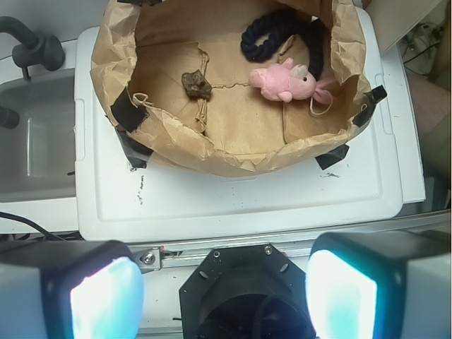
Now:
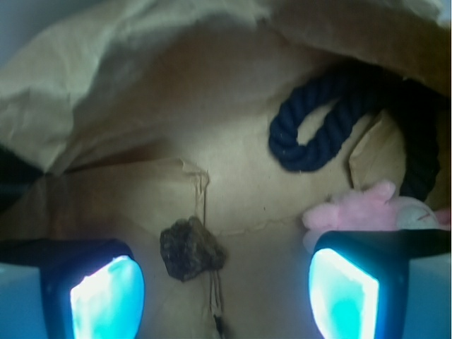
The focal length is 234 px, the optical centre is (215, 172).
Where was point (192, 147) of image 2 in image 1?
[203, 43]
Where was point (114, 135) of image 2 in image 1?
[166, 30]
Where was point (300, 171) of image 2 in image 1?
[254, 61]
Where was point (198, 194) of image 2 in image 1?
[203, 63]
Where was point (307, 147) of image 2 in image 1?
[258, 46]
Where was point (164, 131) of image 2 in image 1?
[190, 33]
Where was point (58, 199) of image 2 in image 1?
hidden
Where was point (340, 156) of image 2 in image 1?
[275, 56]
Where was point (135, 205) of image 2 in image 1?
[170, 66]
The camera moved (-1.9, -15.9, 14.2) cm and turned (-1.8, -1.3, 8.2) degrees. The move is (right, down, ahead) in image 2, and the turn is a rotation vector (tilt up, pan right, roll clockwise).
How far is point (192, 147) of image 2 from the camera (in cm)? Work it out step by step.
Match in image 1: (203, 43)
Lens distortion: small
With the camera's turn undone = (203, 43) rotated by (1.8, 1.3, -8.2) degrees = (189, 36)
Parallax in y = 36 - 147 = -111 px
Pixels from centre = 36 - 172 = -136 px
Depth = (focal length * move down - pixels from centre * move ahead) / parallax = (234 * (-15.9) - (-136) * 14.2) / (-111) = (-3720.6 - (-1931.2)) / (-111) = -1789.4 / (-111) = 16.1 cm
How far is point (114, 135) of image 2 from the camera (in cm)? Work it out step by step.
Match in image 1: (166, 30)
Lens distortion: too large to triangulate
Estimated depth: about 14.7 cm
